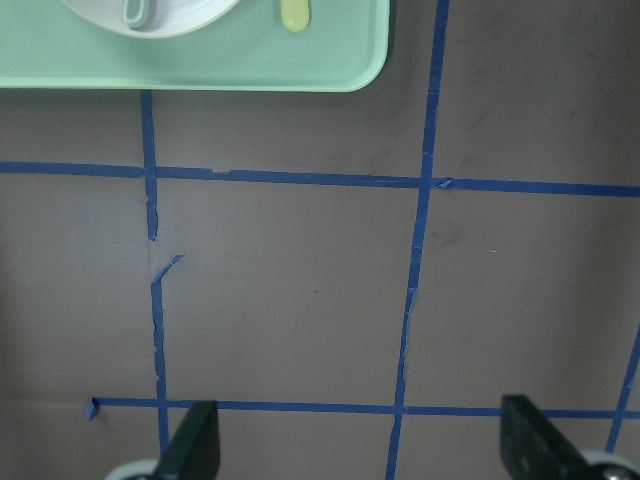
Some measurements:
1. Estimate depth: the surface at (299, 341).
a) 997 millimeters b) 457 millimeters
b
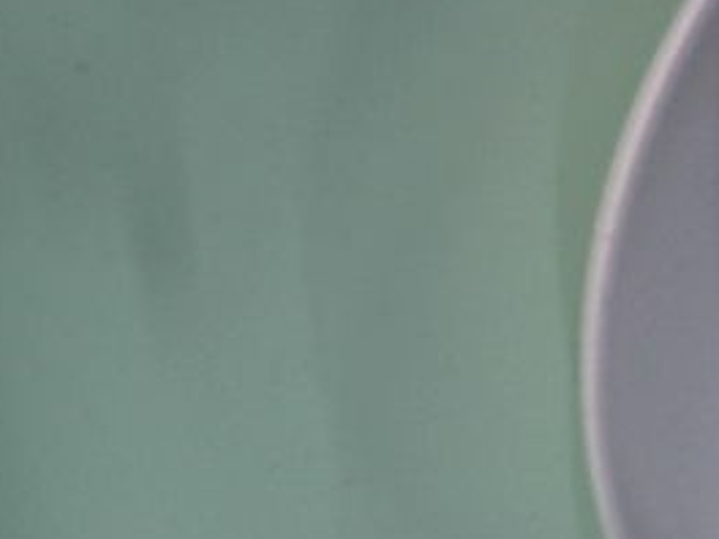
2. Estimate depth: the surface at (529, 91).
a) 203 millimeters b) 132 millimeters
a
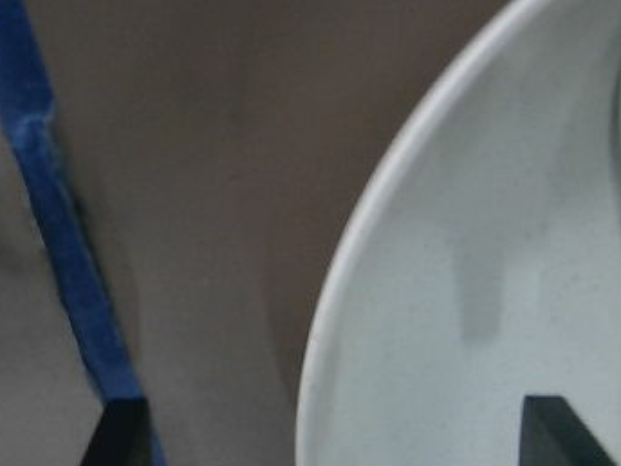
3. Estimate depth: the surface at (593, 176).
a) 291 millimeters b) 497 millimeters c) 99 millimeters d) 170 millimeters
d
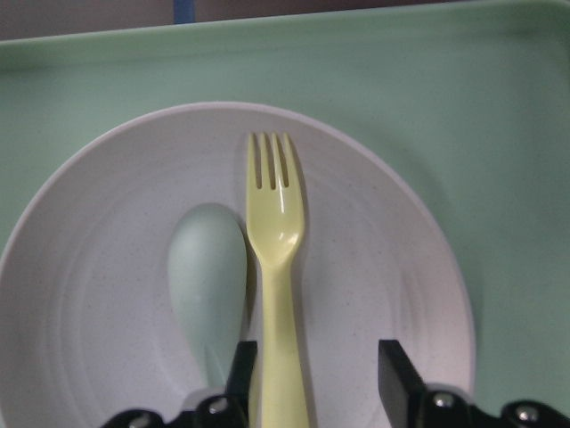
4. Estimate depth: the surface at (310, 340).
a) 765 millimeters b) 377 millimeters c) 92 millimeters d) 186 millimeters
d
